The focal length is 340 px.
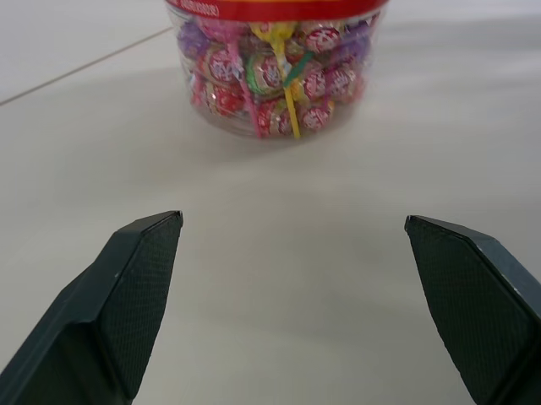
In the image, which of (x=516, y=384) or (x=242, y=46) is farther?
(x=242, y=46)

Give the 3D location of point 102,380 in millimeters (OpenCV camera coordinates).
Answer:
(-31, 33, 61)

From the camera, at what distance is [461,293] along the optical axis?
73mm

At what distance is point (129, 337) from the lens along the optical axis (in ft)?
0.214

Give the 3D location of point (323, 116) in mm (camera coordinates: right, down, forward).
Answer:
(35, -59, 223)

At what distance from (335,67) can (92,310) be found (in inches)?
7.48

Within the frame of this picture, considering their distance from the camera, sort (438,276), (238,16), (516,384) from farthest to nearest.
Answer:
(238,16)
(438,276)
(516,384)

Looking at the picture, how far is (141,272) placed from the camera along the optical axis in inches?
2.77

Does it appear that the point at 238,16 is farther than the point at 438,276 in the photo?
Yes

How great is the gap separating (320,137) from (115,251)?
190 millimetres

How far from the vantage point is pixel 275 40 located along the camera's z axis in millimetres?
180

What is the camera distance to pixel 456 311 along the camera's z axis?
7.5cm

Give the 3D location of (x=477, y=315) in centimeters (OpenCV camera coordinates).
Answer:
(4.3, 2.3, 6.8)

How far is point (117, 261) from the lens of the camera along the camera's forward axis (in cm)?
6.5

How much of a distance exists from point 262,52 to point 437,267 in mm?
152

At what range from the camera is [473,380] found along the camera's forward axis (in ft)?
0.225

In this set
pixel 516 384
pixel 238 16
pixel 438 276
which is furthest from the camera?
pixel 238 16

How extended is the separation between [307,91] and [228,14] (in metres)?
0.063

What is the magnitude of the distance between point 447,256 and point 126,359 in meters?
0.075

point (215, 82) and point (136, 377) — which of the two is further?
point (215, 82)

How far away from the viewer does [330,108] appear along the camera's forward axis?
22.4 cm

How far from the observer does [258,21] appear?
0.172 m

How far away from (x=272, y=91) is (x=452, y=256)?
0.513 feet
